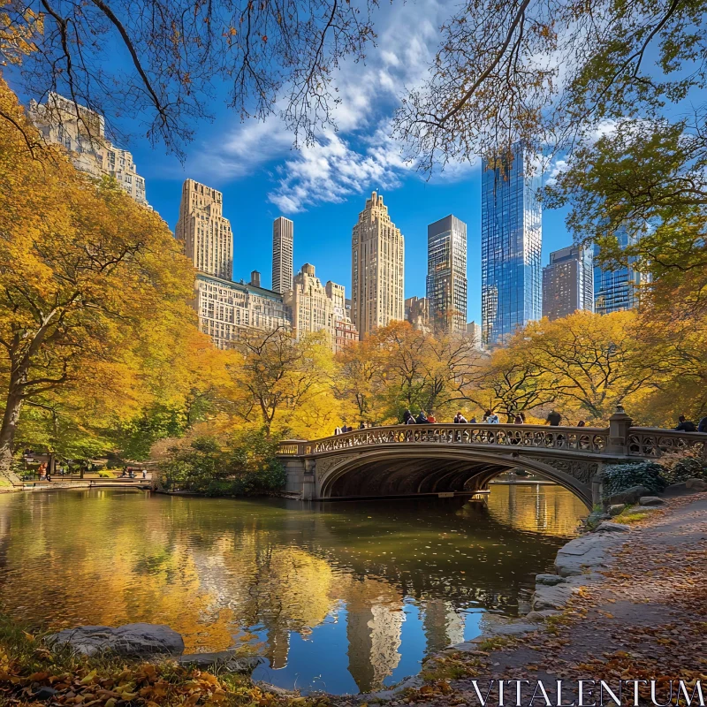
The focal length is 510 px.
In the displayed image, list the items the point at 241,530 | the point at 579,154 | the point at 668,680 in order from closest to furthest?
the point at 668,680 < the point at 579,154 < the point at 241,530

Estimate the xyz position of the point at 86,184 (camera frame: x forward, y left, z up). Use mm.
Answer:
(15516, 8169, 5172)

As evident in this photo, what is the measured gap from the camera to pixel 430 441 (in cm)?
1992

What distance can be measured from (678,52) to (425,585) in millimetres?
9857

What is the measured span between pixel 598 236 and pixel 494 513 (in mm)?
15645

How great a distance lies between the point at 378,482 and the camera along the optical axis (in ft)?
90.2

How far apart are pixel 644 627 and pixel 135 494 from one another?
26556 mm

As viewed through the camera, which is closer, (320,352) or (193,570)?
(193,570)

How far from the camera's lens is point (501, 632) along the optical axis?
4793 mm

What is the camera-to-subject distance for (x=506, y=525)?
1877 cm

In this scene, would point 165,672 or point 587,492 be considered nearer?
point 165,672

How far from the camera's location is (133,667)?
4410 mm

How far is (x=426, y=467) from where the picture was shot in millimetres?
25672

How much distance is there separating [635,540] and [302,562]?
762 centimetres

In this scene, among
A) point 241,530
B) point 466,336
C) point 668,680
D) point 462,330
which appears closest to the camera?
point 668,680

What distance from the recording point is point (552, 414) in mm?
17922

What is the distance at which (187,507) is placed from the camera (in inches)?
866

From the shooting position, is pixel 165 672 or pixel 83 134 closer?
pixel 165 672

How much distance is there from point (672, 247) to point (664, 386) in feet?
41.3

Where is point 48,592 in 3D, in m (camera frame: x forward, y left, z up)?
(9.38, 5.64, -4.42)

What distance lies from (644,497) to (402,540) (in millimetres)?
7113

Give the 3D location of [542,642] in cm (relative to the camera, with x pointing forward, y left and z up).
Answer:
(444, -165, -252)

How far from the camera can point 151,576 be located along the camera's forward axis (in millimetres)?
10820
